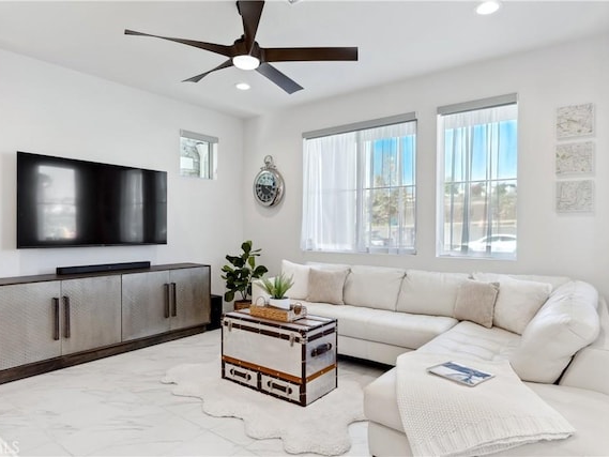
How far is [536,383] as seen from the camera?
1.94 meters

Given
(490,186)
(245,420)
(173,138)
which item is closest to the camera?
(245,420)

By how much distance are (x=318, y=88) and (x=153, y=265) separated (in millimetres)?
2781

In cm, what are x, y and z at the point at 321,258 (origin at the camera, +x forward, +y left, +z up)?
(492, -21, -37)

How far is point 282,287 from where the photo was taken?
10.2ft

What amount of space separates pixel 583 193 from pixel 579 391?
207 centimetres

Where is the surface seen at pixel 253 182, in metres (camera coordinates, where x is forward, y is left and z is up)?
(5.63, 0.73, 0.66)

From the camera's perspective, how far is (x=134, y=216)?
4281 mm

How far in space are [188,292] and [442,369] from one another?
10.3 ft

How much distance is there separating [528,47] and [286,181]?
3.02m

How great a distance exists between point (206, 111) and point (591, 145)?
4240 millimetres

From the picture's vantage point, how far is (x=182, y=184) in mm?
4954

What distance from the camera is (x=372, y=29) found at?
311 centimetres

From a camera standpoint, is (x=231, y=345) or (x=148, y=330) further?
(x=148, y=330)

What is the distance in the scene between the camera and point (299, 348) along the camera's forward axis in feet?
8.78

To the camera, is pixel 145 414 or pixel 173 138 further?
pixel 173 138

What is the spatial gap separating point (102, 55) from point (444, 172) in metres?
3.44

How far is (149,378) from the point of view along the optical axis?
3215 mm

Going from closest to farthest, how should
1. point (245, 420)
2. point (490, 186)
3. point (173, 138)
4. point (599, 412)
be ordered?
point (599, 412), point (245, 420), point (490, 186), point (173, 138)

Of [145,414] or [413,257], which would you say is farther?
[413,257]

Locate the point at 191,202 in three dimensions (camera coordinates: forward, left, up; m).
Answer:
(5.05, 1.45, 0.33)

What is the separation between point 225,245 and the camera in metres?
5.49

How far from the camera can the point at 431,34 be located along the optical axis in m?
3.20
